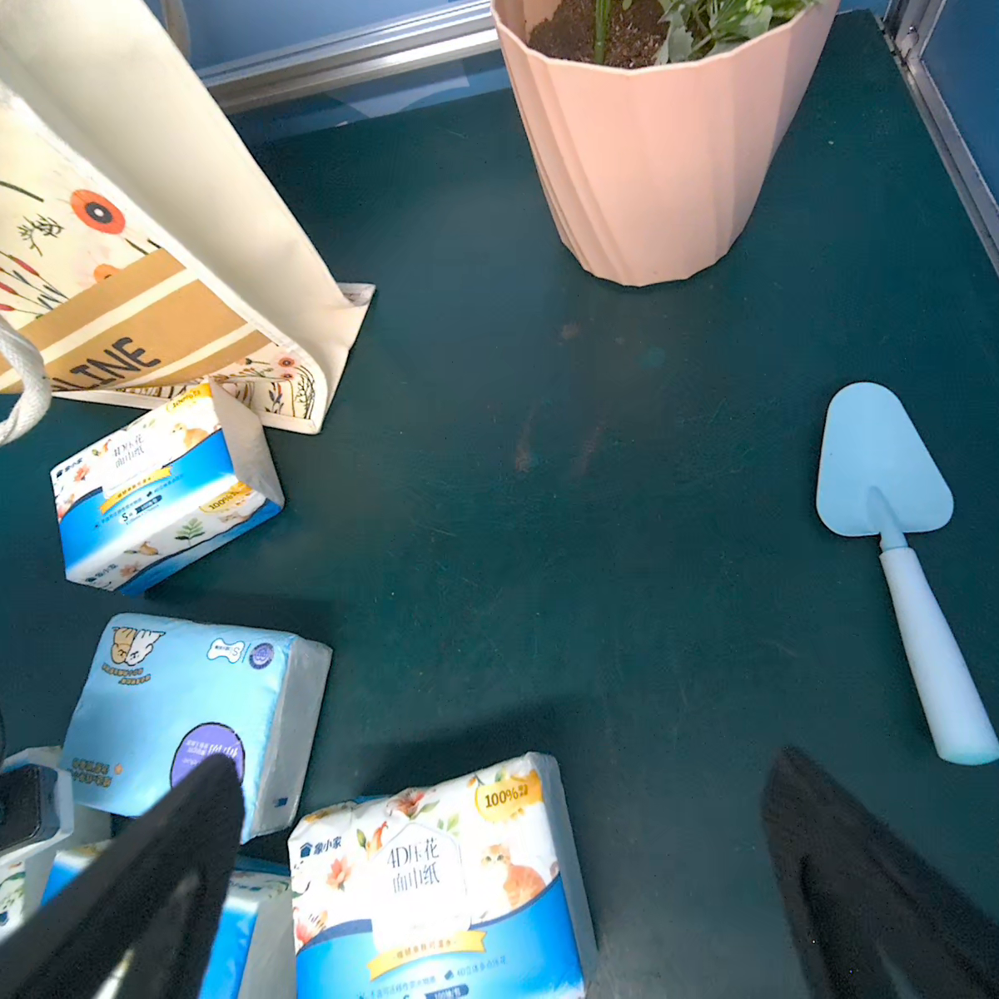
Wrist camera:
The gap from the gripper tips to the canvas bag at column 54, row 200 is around 35.7cm.
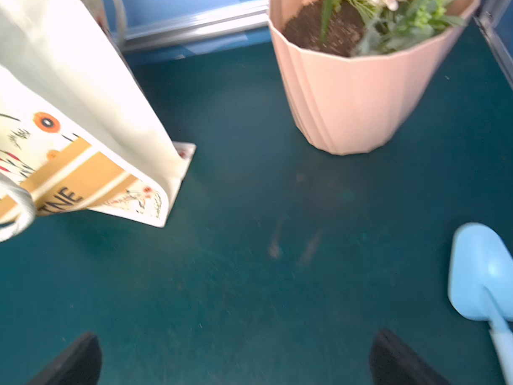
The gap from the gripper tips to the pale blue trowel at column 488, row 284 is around 34.5cm.
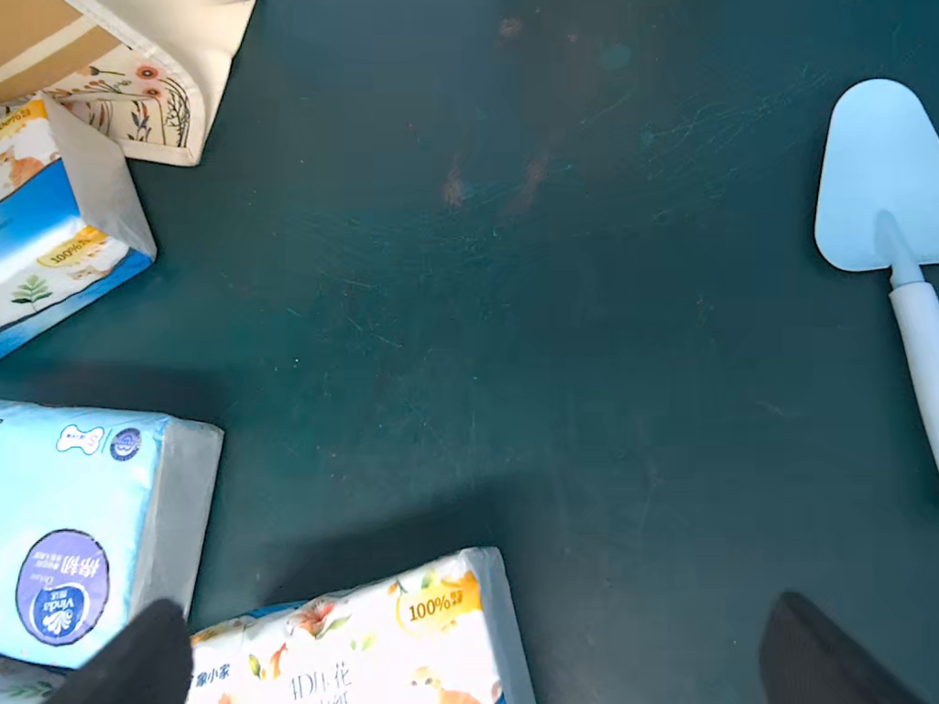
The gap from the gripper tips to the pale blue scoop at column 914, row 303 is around 29.1cm.
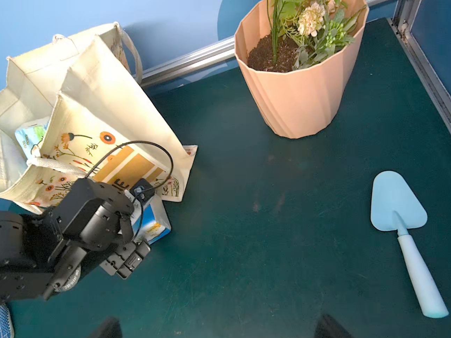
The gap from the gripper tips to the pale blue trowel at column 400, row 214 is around 40.6cm.
